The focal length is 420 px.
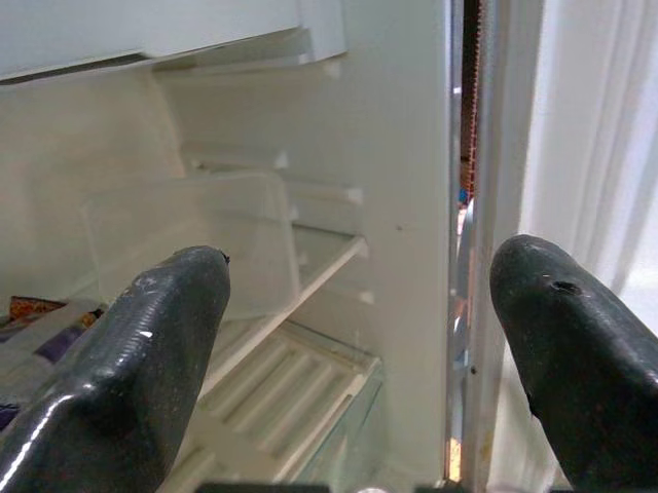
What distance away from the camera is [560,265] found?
0.079m

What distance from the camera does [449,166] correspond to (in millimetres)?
343

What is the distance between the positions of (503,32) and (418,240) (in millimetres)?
188

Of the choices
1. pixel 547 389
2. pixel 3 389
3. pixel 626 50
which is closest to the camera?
pixel 547 389

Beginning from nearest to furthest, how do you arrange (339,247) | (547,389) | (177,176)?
1. (547,389)
2. (339,247)
3. (177,176)

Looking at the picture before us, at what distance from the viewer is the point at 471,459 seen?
54.3 cm

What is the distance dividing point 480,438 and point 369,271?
0.255m

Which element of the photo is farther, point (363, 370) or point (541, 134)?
point (363, 370)

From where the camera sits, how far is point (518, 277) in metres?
0.087

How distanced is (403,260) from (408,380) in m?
0.185

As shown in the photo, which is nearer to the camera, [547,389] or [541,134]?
[547,389]

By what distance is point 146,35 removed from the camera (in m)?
0.200

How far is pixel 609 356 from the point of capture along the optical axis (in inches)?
2.37

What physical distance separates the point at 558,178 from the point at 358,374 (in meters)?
0.311

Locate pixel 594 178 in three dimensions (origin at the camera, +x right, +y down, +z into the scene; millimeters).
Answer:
(193, -51, 304)

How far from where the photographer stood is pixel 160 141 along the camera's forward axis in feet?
1.626

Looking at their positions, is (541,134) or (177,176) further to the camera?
(177,176)

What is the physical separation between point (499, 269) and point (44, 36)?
0.192m

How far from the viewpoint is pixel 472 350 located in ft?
1.449

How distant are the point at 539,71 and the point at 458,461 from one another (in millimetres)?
508

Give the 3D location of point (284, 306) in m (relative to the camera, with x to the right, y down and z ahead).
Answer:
(-0.041, 0.051, 0.357)

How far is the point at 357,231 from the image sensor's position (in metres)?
0.431

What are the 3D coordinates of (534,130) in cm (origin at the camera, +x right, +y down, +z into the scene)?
(14.0, -8.1, 28.6)
